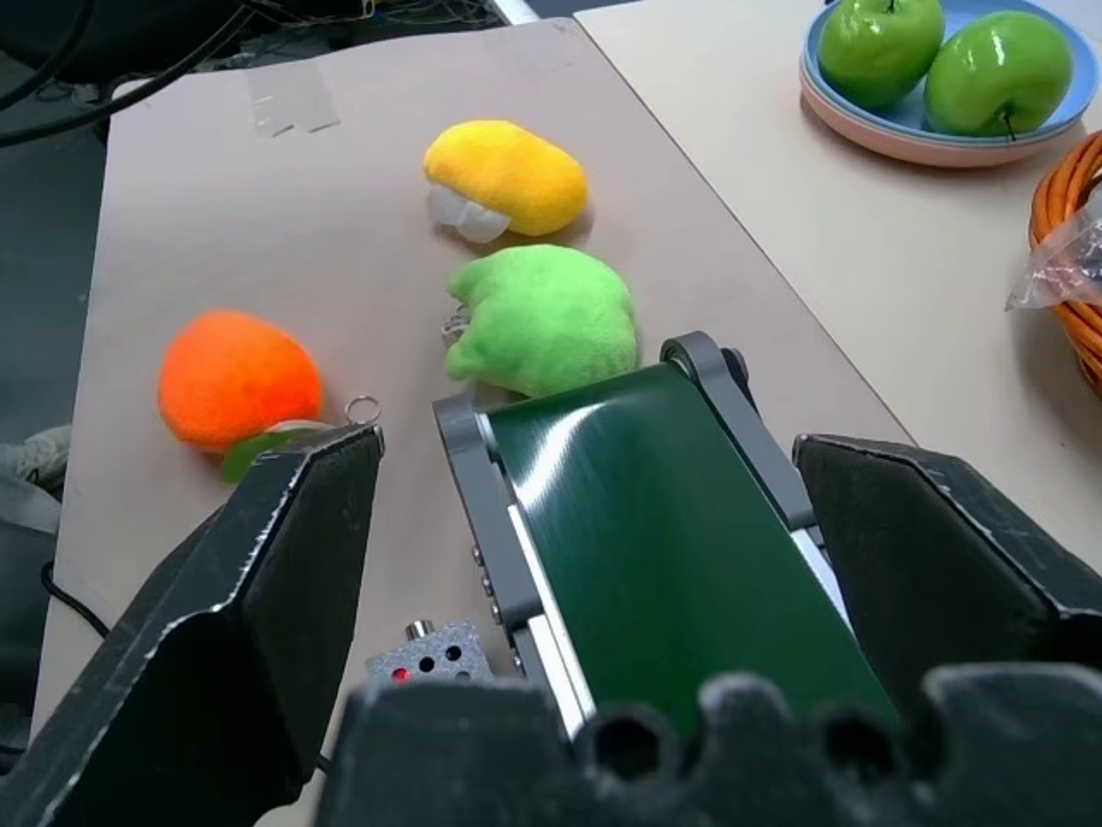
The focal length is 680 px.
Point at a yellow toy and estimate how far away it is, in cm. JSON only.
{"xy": [505, 178], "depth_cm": 38.2}
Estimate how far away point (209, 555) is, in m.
0.062
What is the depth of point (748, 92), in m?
0.509
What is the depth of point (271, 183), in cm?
45.6
